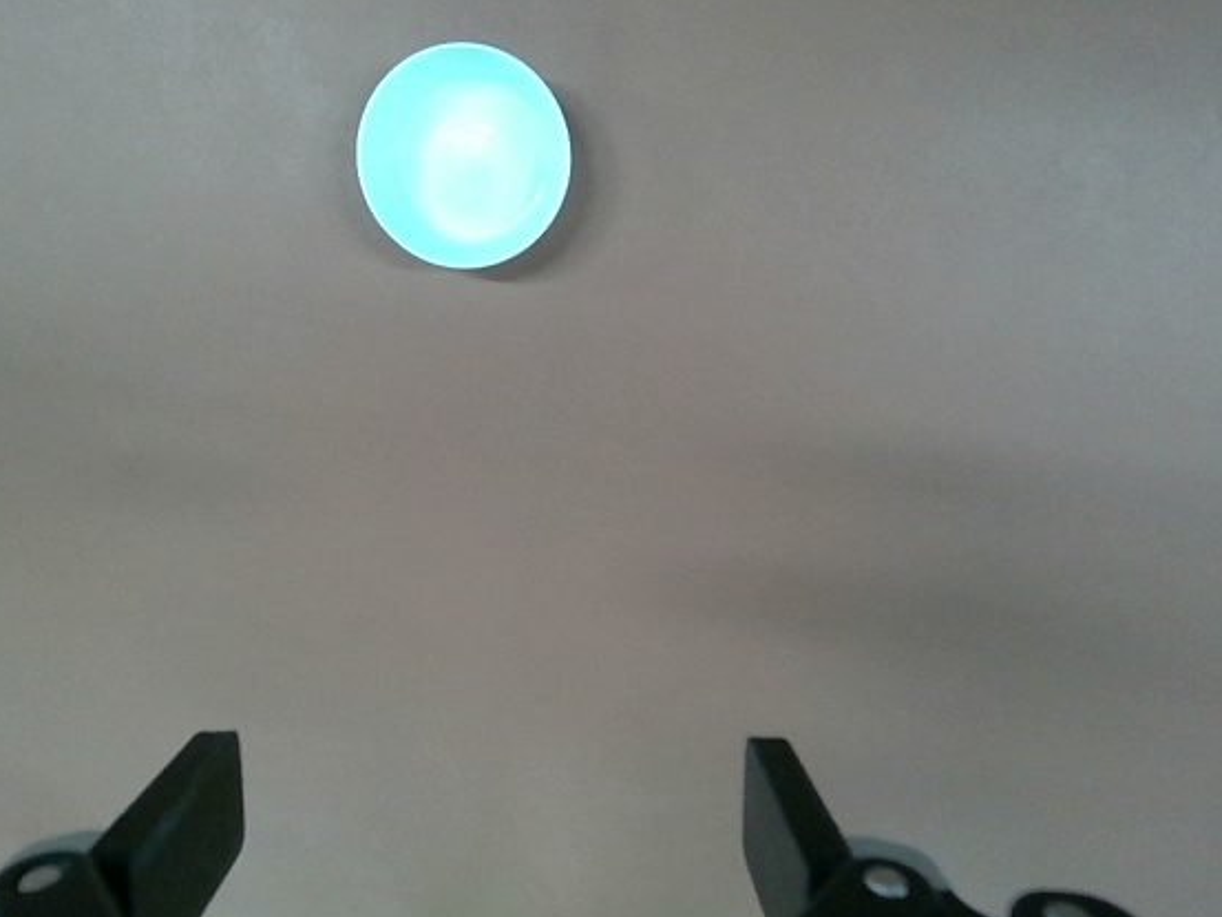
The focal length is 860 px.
Q1. Planning a pinch grasp on the blue bowl at (460, 138): how wide is it? Round it.
A1. about 0.12 metres

